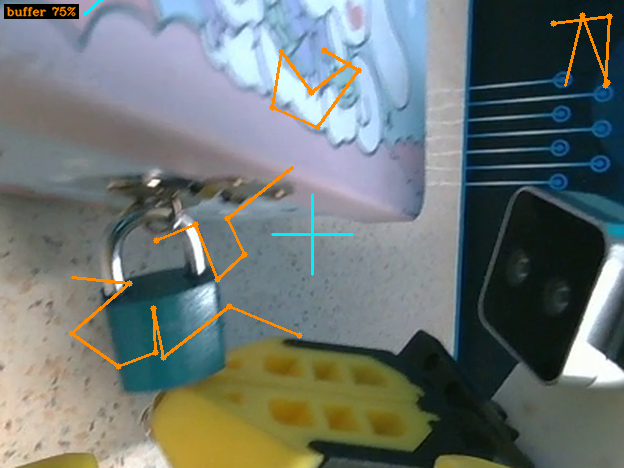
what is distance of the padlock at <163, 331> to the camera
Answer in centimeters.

~12.0 cm

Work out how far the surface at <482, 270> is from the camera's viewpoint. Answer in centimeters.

~70.0 cm

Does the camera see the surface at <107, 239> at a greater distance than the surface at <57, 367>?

no

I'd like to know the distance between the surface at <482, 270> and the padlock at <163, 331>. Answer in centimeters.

~62.2 cm

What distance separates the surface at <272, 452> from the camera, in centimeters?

~12.2 cm

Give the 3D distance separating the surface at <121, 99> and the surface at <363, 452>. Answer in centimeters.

~9.1 cm

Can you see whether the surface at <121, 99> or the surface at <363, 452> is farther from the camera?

the surface at <363, 452>

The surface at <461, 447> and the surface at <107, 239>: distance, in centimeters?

~9.4 cm

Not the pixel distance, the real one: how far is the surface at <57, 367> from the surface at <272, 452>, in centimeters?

~6.8 cm

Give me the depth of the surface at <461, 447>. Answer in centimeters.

~13.8 cm

